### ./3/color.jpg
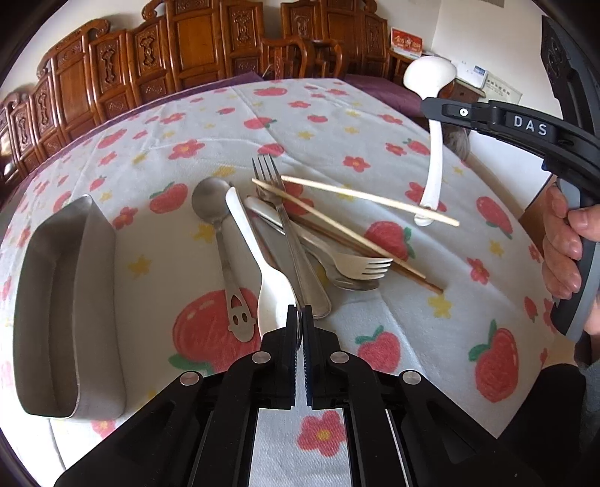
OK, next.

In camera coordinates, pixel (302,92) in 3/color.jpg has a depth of 440 mm.
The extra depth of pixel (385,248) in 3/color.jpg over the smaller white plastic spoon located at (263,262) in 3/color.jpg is 44 mm.
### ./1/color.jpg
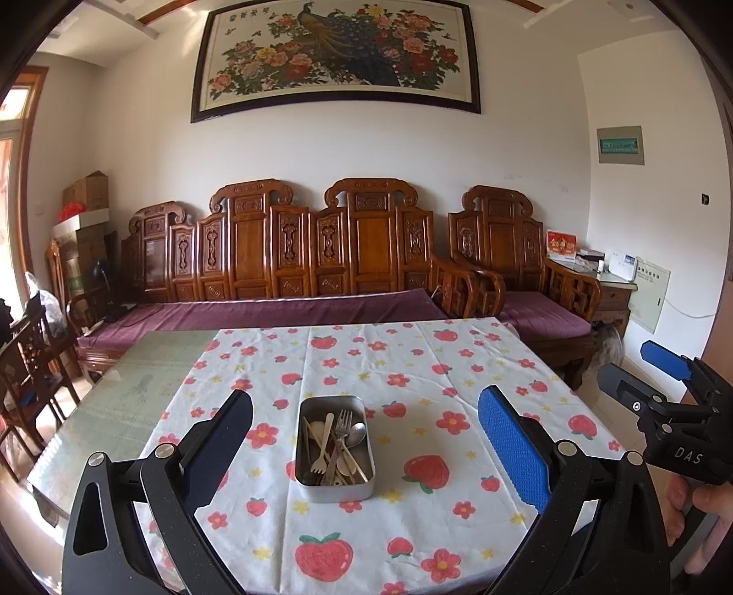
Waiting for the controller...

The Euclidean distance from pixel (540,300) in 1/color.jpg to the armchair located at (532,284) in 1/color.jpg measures 235 mm.
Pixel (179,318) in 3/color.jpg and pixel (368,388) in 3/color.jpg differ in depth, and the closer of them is pixel (368,388) in 3/color.jpg.
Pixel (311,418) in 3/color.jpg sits 125 mm from the camera.
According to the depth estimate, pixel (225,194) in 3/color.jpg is 217 mm from the camera.
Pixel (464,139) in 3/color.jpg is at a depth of 1200 mm.
